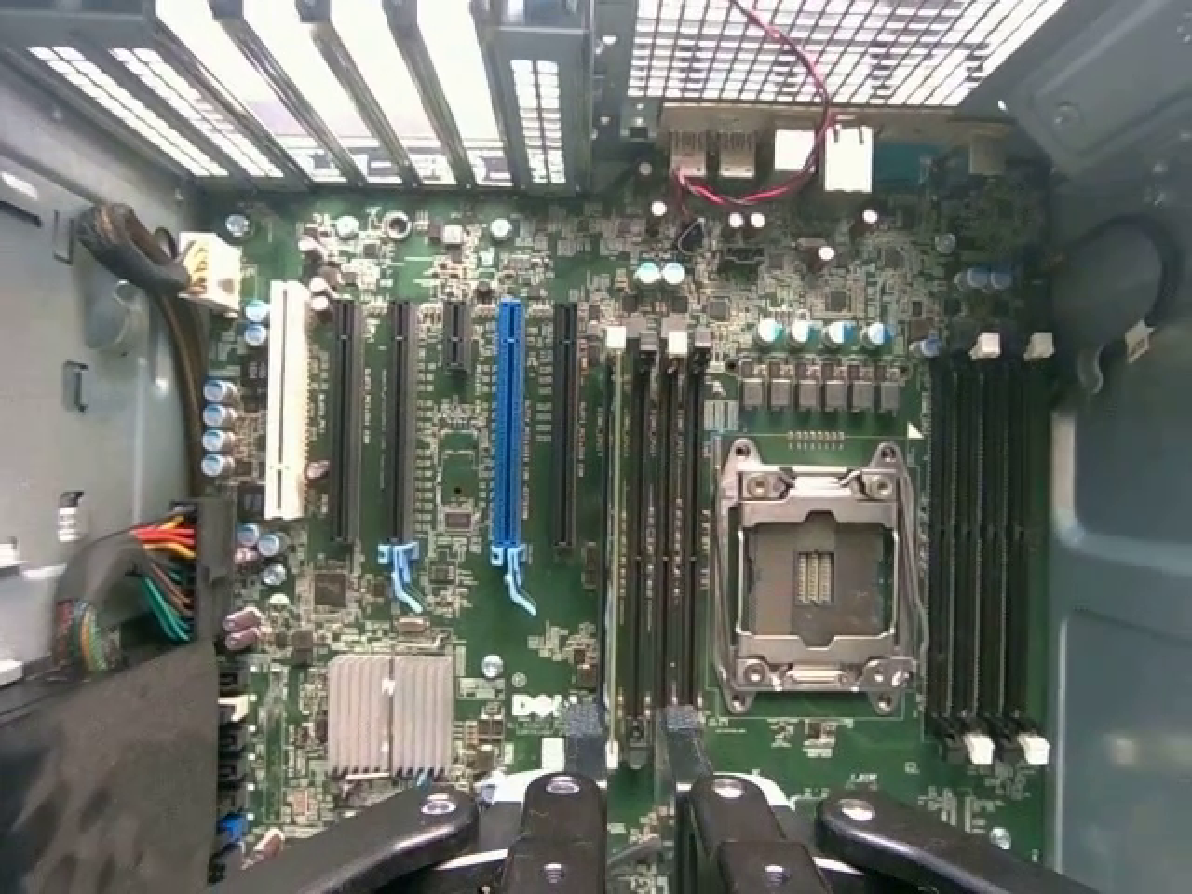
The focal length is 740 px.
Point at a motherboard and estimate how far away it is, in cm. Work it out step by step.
Location: (630, 451)
Edge pixels: (235, 498), (1045, 506)
Size in pixels = √((1045 - 235)² + (506 - 498)²) = 810 px
True size ≈ 30.7 cm
Depth = focal length · true size / size in pixels = 740 · 30.7 / 810 = 28.0 cm
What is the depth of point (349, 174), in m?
0.27
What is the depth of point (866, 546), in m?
0.28
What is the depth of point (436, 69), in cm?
19.3
